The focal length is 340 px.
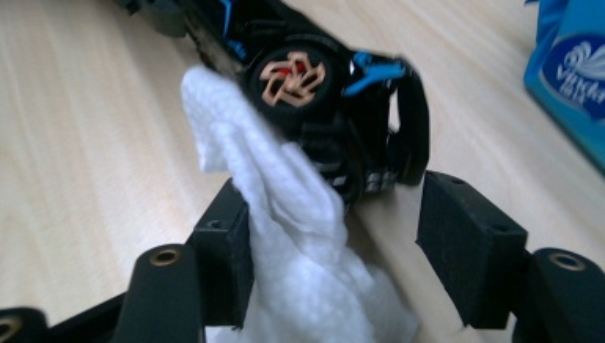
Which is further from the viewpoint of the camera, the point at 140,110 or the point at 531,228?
the point at 140,110

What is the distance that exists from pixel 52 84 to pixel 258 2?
0.487 feet

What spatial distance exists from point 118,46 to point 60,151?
0.072 meters

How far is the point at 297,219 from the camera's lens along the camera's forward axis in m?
0.089

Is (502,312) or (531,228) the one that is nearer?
(502,312)

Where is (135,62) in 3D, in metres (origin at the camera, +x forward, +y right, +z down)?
(0.193, -0.094, -0.062)

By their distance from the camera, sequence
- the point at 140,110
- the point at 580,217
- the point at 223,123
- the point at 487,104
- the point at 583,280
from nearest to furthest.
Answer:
1. the point at 583,280
2. the point at 223,123
3. the point at 580,217
4. the point at 487,104
5. the point at 140,110

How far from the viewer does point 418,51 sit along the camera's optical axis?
6.78 inches

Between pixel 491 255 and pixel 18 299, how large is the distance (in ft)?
0.556

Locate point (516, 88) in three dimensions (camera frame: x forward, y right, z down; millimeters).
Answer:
(155, 99, -38)

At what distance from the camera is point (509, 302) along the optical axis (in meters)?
0.068

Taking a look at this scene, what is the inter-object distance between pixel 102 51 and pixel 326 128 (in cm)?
17.3

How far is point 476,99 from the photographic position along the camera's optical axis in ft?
0.507

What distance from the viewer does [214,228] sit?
6.9 centimetres

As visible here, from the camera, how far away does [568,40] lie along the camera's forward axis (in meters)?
0.120

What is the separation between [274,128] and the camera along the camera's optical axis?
3.78 inches

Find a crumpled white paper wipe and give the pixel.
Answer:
(291, 239)

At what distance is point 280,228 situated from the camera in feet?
0.284
